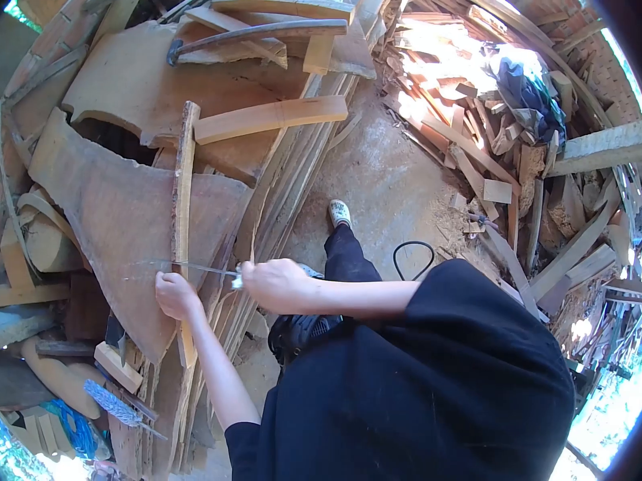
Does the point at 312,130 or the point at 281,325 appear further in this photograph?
the point at 312,130

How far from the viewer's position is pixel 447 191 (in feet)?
4.469

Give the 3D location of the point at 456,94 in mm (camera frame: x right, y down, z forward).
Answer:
(849, -887, 1140)

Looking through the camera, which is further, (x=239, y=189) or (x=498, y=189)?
(x=498, y=189)

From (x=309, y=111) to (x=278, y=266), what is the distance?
0.293 m

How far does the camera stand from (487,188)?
1.248 meters

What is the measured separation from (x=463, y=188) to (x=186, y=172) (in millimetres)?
1505

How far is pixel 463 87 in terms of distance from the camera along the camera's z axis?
1133mm

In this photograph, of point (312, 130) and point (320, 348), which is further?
point (312, 130)

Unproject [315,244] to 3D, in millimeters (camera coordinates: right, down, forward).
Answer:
(-28, 20, 1291)

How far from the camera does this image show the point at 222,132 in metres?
0.393

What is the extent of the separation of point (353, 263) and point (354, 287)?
1.352 ft

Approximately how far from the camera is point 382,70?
135.5cm

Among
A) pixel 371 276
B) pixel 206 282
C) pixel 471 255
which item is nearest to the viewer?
pixel 206 282

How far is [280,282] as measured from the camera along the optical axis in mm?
287

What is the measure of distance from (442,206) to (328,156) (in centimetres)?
73.2

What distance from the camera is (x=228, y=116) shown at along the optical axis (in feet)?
1.275

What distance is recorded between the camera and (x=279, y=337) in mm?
377

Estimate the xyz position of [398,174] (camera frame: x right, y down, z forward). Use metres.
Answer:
(0.452, -0.382, 1.341)

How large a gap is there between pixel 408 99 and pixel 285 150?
1.175 metres

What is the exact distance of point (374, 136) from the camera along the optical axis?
1.326 metres

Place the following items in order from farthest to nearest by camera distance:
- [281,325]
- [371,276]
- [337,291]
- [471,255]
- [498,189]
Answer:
[471,255] → [498,189] → [371,276] → [281,325] → [337,291]

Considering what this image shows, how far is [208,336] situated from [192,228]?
202mm
